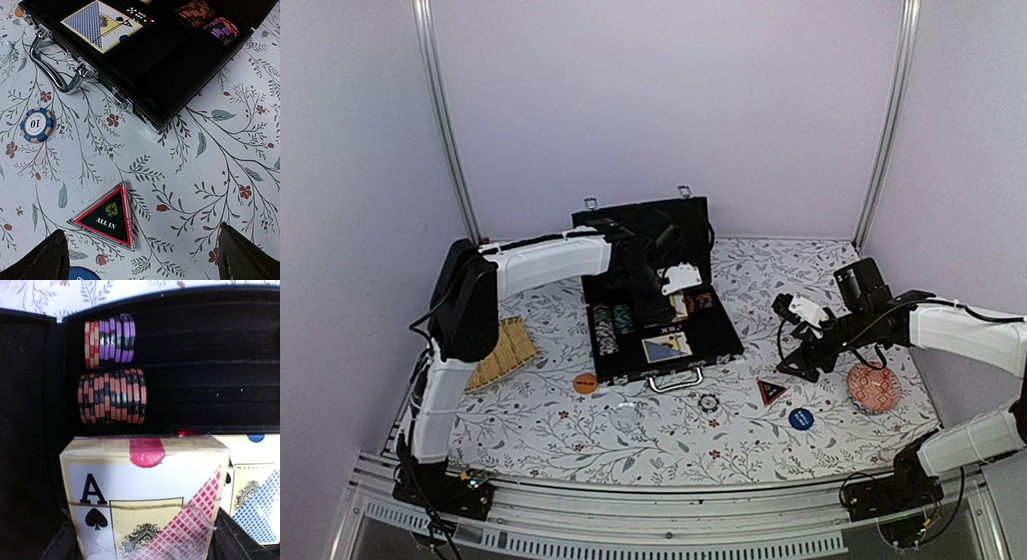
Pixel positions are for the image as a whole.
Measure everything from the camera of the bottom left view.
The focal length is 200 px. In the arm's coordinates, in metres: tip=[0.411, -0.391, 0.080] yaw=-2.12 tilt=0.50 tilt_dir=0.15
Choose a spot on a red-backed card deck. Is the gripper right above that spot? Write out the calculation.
Red-backed card deck: at (147, 502)
Where the gripper would land: (146, 517)
Offset right in the image ~ 0.008 m
Offset up in the image ~ 0.022 m
Image right, in the arm's axes = (cos(yaw), sin(yaw)) = (cos(-2.12), sin(-2.12)) = (-0.522, -0.853)
Image up, in the arm's axes = (-sin(yaw), cos(yaw)) = (0.853, -0.522)
Move = offset right * image right + offset up * image up = 0.008 * (-0.522, -0.853) + 0.022 * (0.853, -0.522) = (0.015, -0.018) m
Target = tip + move = (0.411, -0.391) + (0.015, -0.018) = (0.426, -0.409) m
Distance to move = sqrt(0.015**2 + (-0.018)**2) = 0.023 m
Lined up (within 0.02 m)? 0.023 >= 0.02, so no
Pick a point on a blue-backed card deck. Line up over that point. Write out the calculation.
Blue-backed card deck: at (264, 490)
Where the gripper would land: (146, 517)
Offset right in the image ~ 0.070 m
Offset up in the image ~ -0.001 m
Image right, in the arm's axes = (cos(yaw), sin(yaw)) = (cos(-2.12), sin(-2.12)) = (-0.522, -0.853)
Image up, in the arm's axes = (-sin(yaw), cos(yaw)) = (0.853, -0.522)
Move = offset right * image right + offset up * image up = 0.070 * (-0.522, -0.853) + (-0.001) * (0.853, -0.522) = (-0.037, -0.059) m
Target = tip + move = (0.411, -0.391) + (-0.037, -0.059) = (0.374, -0.450) m
Distance to move = sqrt((-0.037)**2 + (-0.059)**2) = 0.070 m
Lined up before moving (within 0.02 m)? 0.070 >= 0.02, so no
